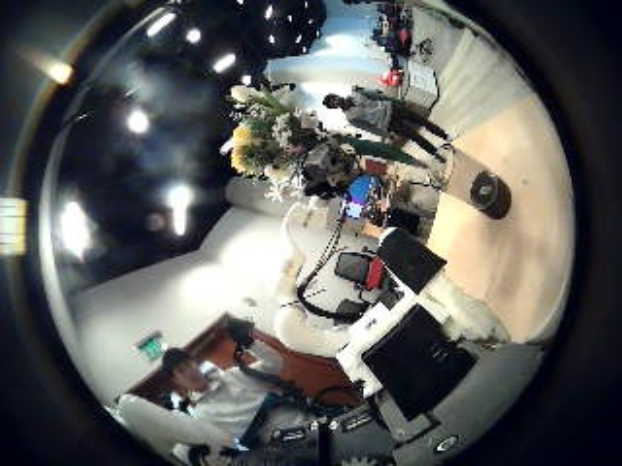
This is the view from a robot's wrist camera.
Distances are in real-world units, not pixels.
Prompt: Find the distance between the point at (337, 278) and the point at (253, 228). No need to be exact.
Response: 1.8 m

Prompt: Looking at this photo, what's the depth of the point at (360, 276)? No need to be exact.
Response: 2.1 m

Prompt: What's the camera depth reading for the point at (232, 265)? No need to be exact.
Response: 2.2 m

